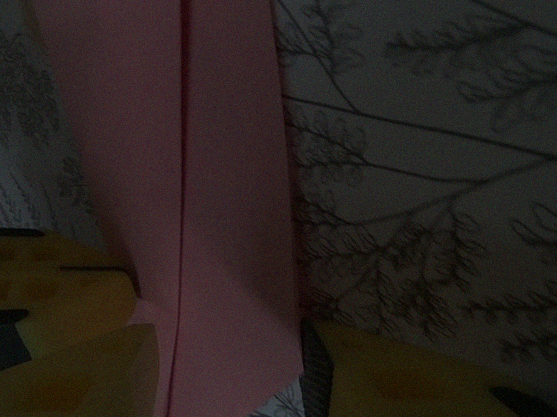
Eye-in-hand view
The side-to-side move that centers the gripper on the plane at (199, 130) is 0.3 in to the left.
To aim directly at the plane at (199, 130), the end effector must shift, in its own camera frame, up.
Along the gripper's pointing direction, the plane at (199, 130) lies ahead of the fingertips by 1.0 in.
